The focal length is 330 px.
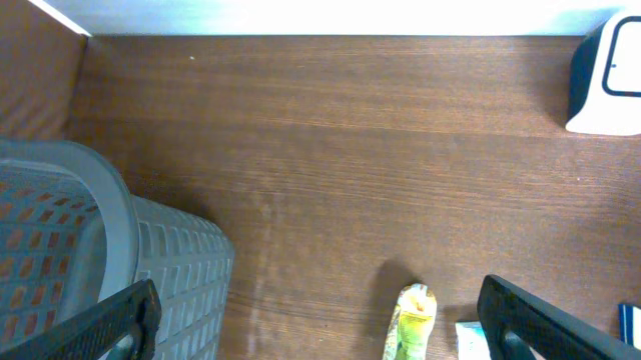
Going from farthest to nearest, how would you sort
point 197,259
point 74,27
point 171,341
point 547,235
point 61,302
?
1. point 74,27
2. point 61,302
3. point 547,235
4. point 197,259
5. point 171,341

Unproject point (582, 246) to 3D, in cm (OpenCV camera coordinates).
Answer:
(32.9, 8.3, 40.6)

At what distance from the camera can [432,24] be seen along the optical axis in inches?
18.35

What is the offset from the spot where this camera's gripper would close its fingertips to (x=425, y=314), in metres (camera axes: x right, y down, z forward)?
(0.121, 0.122, 0.281)

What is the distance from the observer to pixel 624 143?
420mm

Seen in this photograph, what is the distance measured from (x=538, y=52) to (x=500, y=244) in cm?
27.8

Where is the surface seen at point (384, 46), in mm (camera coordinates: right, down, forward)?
(95, -205, 492)

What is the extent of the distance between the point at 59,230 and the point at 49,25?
0.341m

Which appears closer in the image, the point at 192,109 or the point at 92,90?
the point at 192,109

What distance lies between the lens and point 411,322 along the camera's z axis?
0.377m

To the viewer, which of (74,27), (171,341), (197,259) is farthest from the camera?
(74,27)

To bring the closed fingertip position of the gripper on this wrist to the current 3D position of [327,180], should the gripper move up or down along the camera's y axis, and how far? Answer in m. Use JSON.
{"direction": "up", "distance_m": 0.034}

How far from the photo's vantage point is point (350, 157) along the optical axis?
0.470m

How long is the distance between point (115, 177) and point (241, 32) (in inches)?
15.86

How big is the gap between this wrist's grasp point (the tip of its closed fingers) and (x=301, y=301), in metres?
0.372

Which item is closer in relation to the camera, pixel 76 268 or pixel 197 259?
pixel 197 259

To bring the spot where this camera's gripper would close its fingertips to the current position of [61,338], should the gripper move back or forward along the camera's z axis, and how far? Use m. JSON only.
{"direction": "back", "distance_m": 0.031}

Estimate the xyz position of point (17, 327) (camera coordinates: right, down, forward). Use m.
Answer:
(-0.379, 0.183, 0.402)

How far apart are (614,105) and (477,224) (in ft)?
0.670

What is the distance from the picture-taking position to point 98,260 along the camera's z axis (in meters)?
0.477

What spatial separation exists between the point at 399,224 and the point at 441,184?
80 mm

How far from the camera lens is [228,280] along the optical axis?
17.86 inches

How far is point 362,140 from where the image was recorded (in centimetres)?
47.2

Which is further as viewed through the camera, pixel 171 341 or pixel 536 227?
pixel 536 227

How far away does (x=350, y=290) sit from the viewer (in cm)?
43.6

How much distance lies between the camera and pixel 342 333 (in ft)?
1.403

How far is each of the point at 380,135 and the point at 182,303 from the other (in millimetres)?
326
